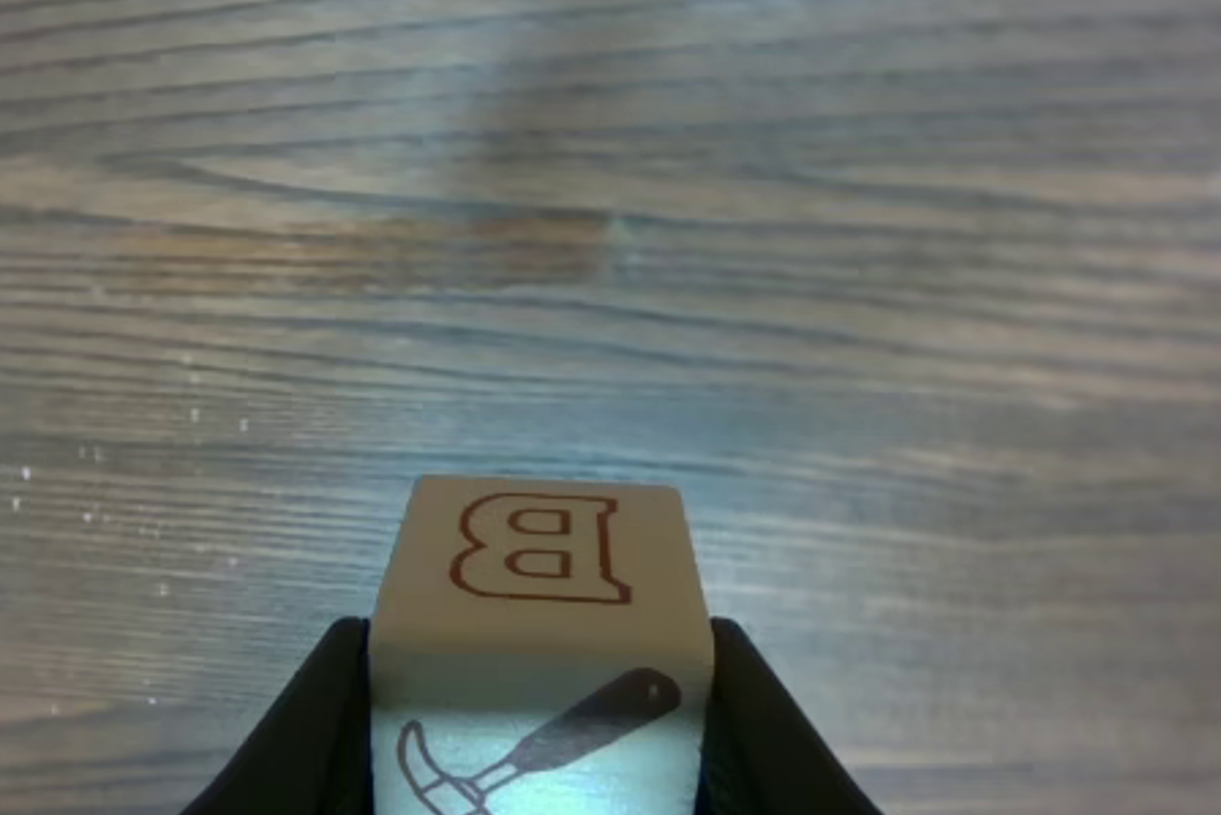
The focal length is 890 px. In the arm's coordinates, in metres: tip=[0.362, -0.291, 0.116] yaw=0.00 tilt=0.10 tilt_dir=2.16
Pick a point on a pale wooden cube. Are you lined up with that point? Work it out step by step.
Pale wooden cube: at (543, 647)
Where the gripper would land: (503, 675)
Offset right in the image ≈ 0.004 m
Offset up in the image ≈ 0.013 m
Image right, in the arm's axes = (cos(yaw), sin(yaw)) = (cos(0.00), sin(0.00)) = (1.000, 0.000)
Image up, in the arm's axes = (-sin(yaw), cos(yaw)) = (0.000, 1.000)
Move = offset right × image right + offset up × image up = 0.004 × (1.000, 0.000) + 0.013 × (0.000, 1.000) = (0.004, 0.013) m
Goal = tip + move = (0.362, -0.291) + (0.004, 0.013) = (0.366, -0.278) m
Distance to move = √(0.004² + 0.013²) = 0.014 m
Lined up (within 0.02 m)? 0.014 < 0.02, so yes
